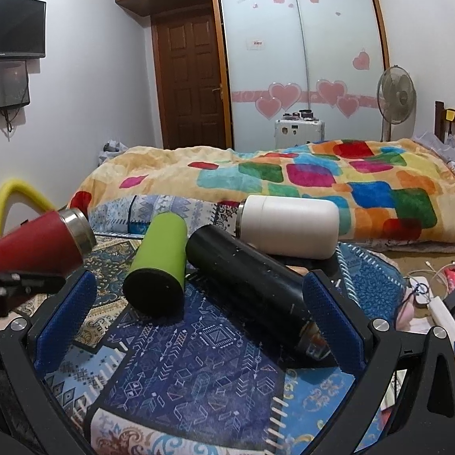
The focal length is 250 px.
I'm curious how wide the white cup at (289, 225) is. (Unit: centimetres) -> around 7.8 centimetres
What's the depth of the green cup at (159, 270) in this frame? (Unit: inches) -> around 9.2 inches
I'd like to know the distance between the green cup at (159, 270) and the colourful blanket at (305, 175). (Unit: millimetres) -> around 646 millimetres
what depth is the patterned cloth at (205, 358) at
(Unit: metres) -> around 0.194 metres
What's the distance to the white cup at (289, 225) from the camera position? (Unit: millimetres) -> around 295 millimetres
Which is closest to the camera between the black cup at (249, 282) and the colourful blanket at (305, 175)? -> the black cup
